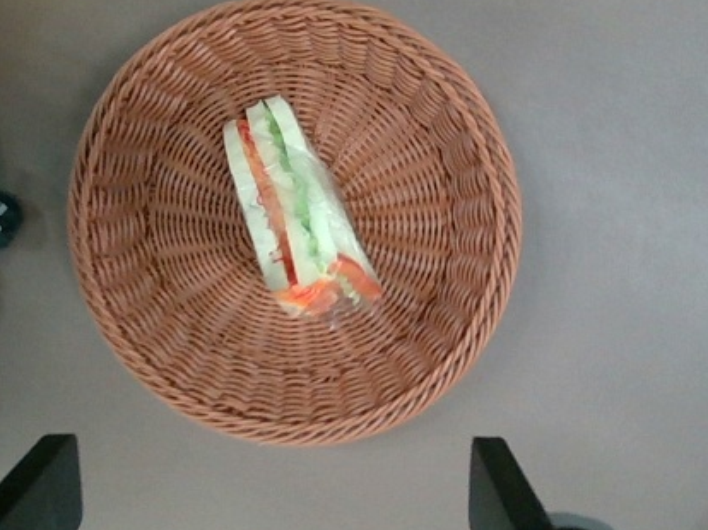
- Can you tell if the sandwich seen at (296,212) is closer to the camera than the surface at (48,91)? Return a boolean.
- True
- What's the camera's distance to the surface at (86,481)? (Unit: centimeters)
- 53.4 cm.
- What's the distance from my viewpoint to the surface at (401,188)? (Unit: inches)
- The camera is 17.7 in from the surface at (401,188).
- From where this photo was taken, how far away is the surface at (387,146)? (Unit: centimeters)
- Depth: 44.6 cm.
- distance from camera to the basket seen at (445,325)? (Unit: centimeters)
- Roughly 44.6 cm.
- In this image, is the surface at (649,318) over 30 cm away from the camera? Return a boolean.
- True
